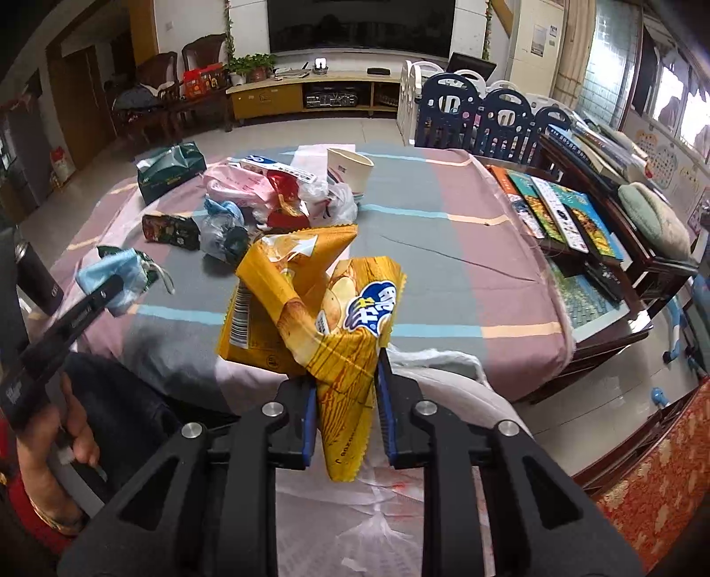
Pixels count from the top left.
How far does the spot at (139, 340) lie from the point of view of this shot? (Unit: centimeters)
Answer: 26.3 centimeters
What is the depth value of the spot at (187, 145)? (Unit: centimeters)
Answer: 46.5 centimeters
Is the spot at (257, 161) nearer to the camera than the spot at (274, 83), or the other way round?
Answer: the spot at (257, 161)
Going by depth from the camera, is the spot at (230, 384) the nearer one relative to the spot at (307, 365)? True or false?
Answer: false
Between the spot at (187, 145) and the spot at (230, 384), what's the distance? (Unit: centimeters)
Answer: 52.4 centimeters
